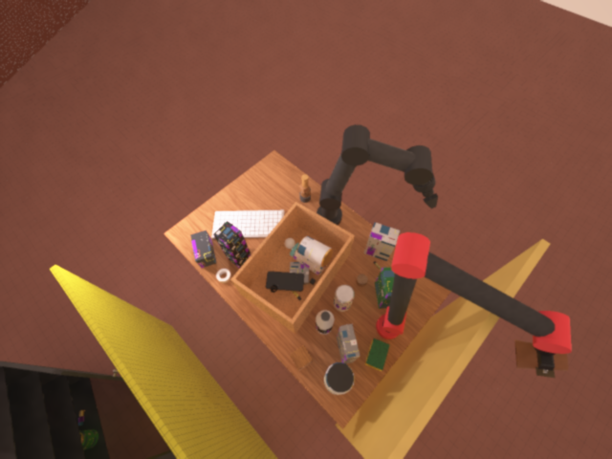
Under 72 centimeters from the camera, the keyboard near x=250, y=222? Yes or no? No.
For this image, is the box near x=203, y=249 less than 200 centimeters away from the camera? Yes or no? Yes.
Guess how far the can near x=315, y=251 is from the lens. About 111 centimeters.
